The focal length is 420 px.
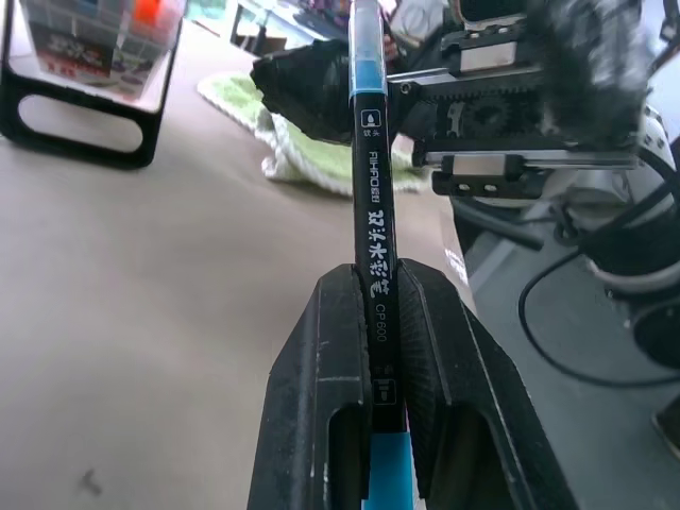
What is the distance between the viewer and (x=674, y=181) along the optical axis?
0.695 ft

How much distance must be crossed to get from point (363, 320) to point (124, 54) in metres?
0.218

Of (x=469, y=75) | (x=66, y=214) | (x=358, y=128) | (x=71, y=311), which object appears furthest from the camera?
(x=66, y=214)

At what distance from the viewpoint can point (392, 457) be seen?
7.5cm

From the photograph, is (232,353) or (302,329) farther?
(232,353)

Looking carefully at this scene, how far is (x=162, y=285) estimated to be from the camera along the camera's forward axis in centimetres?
19.3

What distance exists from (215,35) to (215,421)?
55.0 centimetres

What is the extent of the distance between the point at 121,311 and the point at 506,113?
16.4 cm

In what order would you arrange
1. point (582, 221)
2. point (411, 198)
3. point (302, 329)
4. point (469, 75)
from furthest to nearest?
point (411, 198) > point (582, 221) > point (469, 75) > point (302, 329)

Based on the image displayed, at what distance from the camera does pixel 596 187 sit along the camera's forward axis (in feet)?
0.718

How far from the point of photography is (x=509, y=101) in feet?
0.424

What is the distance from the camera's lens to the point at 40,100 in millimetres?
253

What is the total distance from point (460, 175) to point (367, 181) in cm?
5.9

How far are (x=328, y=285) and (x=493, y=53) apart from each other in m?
0.100

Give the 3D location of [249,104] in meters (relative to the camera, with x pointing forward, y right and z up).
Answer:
(0.402, -0.087, 0.148)

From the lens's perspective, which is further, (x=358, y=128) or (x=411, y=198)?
(x=411, y=198)

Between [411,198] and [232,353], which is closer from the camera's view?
[232,353]

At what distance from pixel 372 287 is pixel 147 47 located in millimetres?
201

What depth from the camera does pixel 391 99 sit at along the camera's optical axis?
0.444 ft

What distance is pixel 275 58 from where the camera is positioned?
13.4 centimetres

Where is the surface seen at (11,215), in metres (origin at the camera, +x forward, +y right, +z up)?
(0.185, -0.147, 0.019)

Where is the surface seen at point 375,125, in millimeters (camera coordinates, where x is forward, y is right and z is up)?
(105, 9, 33)

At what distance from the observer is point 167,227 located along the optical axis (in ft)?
0.744
